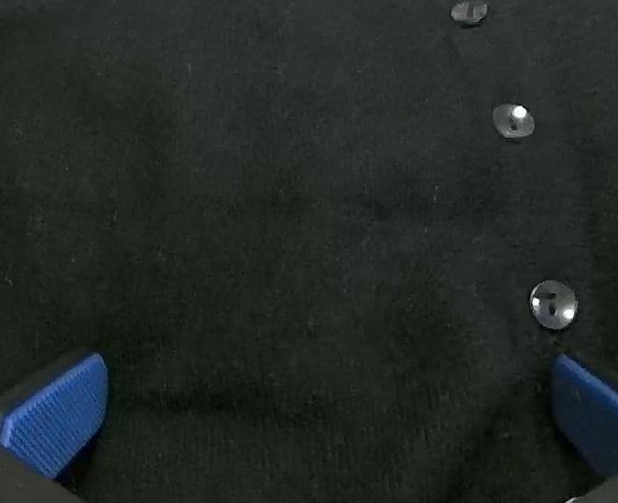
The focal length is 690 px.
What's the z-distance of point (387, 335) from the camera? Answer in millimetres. 144 millimetres
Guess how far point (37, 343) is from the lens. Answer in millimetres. 143 millimetres
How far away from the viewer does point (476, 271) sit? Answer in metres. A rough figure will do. 0.15 metres
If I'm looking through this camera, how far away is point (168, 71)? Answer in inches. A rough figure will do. 7 inches
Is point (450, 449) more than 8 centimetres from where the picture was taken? Yep
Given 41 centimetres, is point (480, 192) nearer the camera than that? Yep
